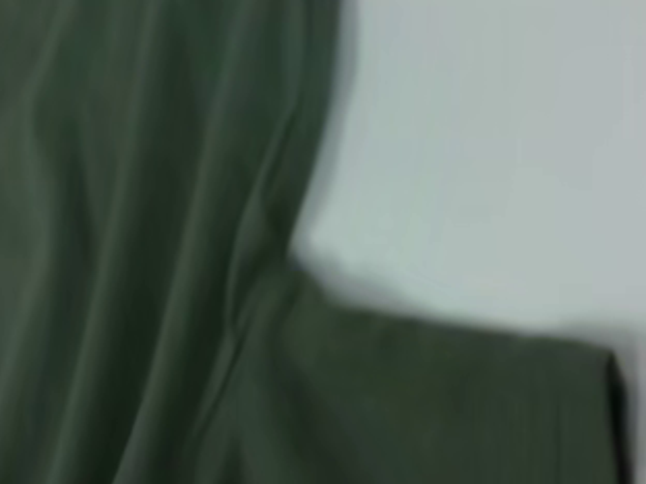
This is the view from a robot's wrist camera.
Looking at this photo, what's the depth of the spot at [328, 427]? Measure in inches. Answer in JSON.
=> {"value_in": 11.3}
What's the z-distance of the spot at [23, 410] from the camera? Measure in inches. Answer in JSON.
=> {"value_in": 14.2}
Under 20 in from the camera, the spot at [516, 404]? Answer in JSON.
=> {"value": true}
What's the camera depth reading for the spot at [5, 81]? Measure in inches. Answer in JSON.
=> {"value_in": 16.2}
